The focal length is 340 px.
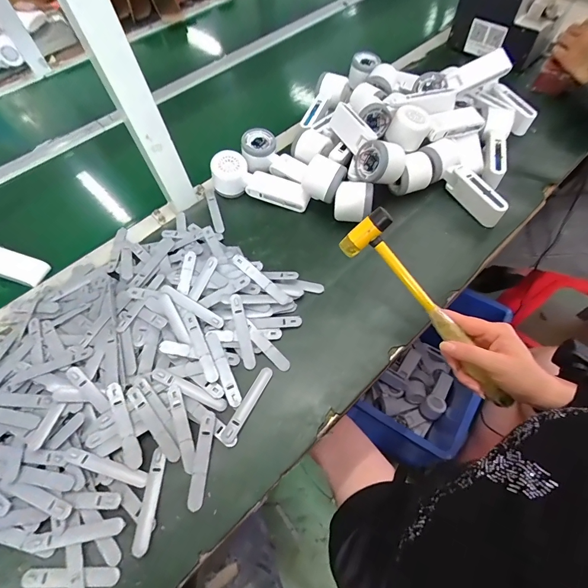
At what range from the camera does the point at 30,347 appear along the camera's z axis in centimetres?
43.7

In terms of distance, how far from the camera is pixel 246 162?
1.844ft

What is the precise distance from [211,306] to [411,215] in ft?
1.103

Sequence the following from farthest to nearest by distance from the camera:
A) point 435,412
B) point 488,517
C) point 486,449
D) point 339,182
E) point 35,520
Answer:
1. point 435,412
2. point 486,449
3. point 339,182
4. point 35,520
5. point 488,517

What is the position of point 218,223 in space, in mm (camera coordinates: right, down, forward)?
(-122, -115, 547)

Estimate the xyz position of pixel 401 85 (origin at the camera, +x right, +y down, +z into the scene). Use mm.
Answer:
(208, -405, 654)

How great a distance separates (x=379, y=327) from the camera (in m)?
0.450

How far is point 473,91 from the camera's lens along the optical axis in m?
0.608

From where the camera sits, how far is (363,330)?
0.450 m

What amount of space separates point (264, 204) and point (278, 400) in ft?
1.069

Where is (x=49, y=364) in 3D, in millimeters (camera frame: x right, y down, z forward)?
(-303, 87, 418)

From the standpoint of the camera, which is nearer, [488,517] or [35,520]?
[488,517]

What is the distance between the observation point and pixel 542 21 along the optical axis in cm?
68.2

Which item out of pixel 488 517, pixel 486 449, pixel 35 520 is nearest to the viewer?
pixel 488 517

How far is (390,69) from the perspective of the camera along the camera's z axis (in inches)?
25.49

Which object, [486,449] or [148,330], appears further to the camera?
[486,449]

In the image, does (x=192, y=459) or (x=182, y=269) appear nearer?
(x=192, y=459)

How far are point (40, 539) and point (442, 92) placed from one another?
0.781m

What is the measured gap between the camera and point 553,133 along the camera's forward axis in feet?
1.961

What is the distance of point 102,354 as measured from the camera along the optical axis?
422mm

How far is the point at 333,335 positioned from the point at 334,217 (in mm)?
190

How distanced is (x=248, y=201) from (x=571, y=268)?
72.4cm

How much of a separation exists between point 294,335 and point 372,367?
0.106 metres
